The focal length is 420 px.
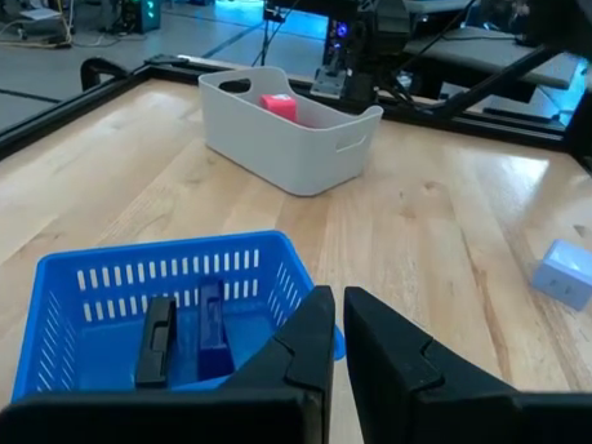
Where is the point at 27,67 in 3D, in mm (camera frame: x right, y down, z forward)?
(-2093, -1202, 3260)

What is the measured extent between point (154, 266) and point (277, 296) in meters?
0.09

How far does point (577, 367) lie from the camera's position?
30.4 centimetres

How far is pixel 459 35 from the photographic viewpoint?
1137 millimetres

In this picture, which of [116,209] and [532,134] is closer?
[116,209]

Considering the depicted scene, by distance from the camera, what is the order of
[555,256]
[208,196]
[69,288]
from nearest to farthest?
1. [69,288]
2. [555,256]
3. [208,196]

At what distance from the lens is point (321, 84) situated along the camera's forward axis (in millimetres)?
760

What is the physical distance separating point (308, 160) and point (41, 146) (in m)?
0.31

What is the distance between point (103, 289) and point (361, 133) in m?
0.32

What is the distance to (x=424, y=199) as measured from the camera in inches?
19.28

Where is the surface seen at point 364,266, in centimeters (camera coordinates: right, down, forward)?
(6.1, 4.0, 37.3)

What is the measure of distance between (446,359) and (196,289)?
0.24 metres

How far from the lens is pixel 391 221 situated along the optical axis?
1.449 ft

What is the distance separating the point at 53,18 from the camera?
3810 mm

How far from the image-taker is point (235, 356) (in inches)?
10.71

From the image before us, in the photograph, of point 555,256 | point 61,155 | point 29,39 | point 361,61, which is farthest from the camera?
point 29,39

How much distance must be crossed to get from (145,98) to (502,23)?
1.658 feet

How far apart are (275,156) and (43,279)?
0.27 meters

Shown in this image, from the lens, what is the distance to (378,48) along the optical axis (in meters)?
0.64

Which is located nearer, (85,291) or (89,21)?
(85,291)

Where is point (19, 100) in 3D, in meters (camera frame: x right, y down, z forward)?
(-1.815, -0.801, 2.746)

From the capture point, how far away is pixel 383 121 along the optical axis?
0.70m

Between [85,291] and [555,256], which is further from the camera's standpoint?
[555,256]
